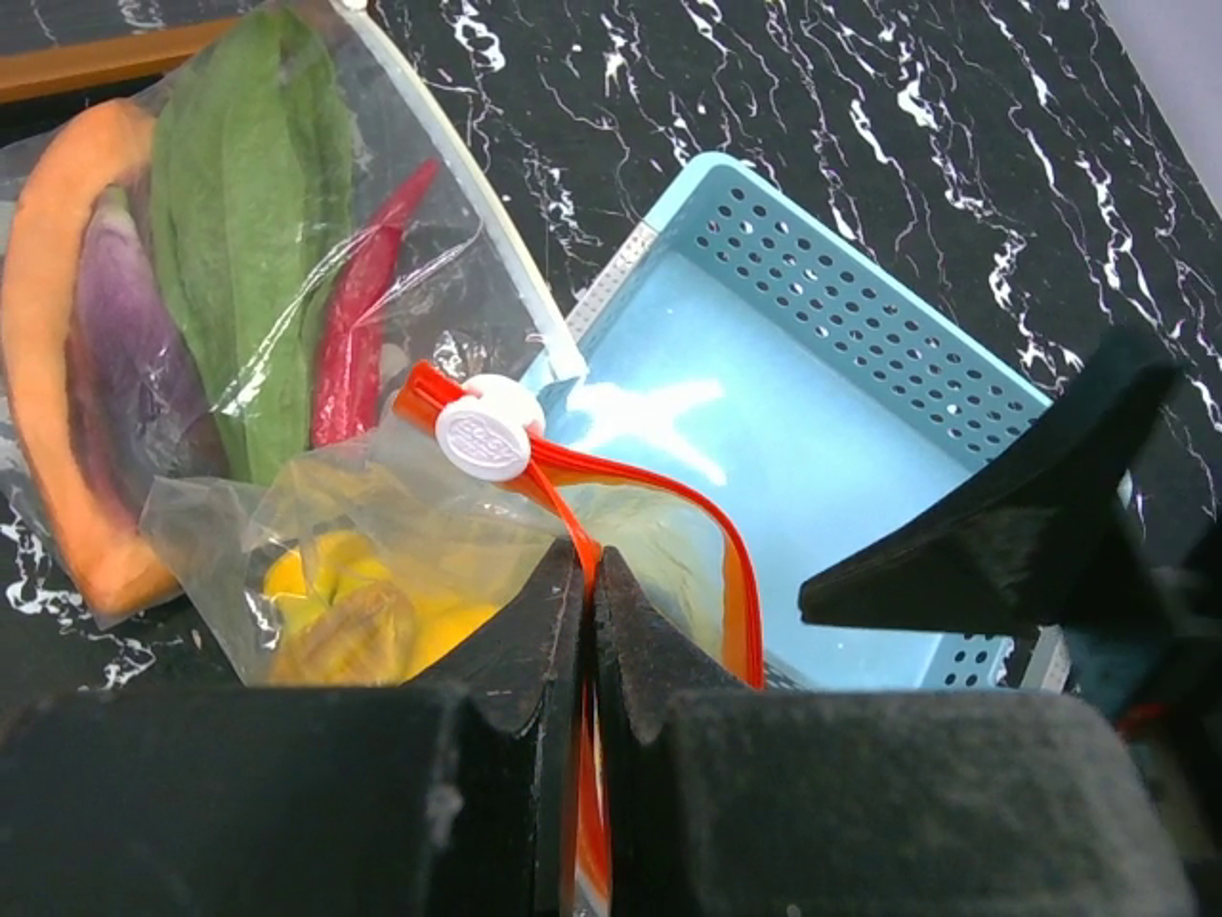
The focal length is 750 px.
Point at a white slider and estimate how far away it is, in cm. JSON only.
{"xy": [482, 428], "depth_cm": 12.0}
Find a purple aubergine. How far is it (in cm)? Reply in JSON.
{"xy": [142, 373], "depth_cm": 31.2}
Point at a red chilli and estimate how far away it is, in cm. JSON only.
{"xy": [350, 354], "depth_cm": 35.7}
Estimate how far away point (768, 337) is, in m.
0.46
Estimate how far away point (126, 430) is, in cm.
31.1
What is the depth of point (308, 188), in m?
0.35
